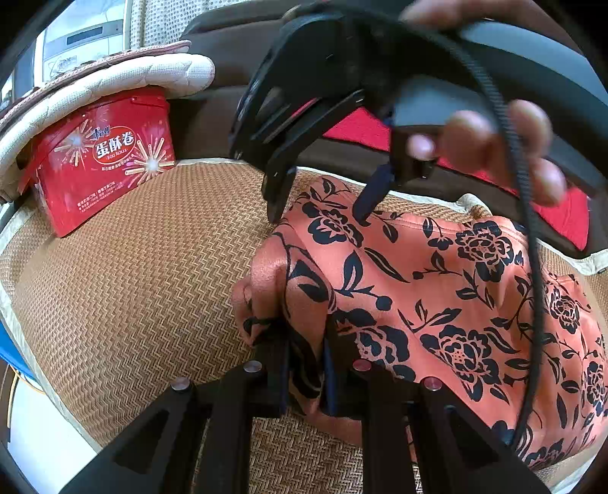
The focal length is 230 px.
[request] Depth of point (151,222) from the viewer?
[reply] 0.29 m
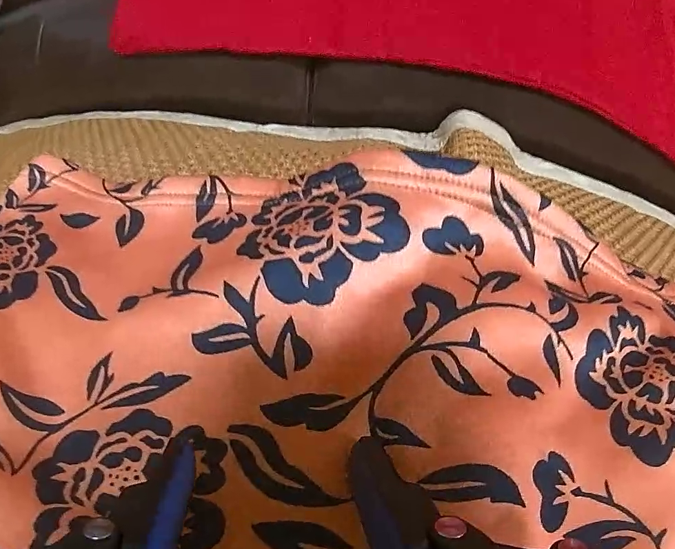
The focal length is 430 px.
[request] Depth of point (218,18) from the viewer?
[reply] 0.34 m
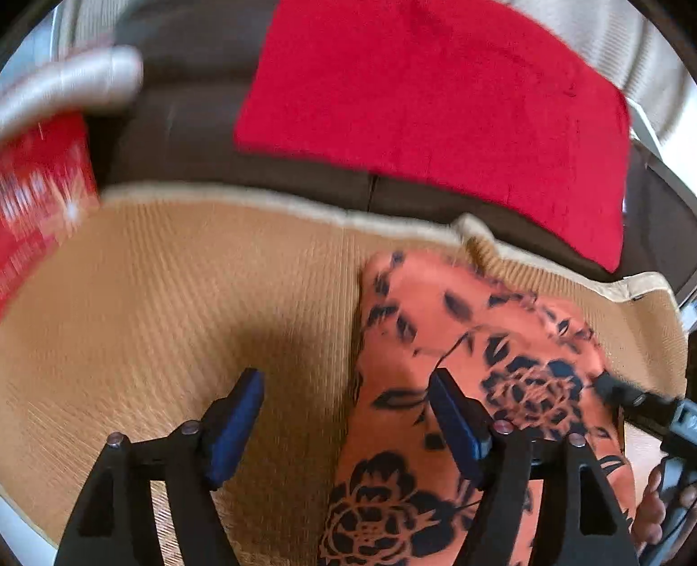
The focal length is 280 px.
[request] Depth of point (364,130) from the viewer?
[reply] 0.37 m
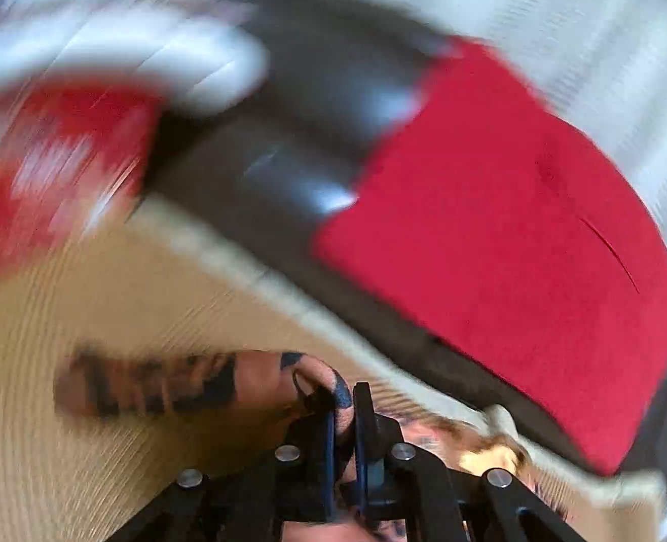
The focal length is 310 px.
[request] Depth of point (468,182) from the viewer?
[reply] 0.43 m
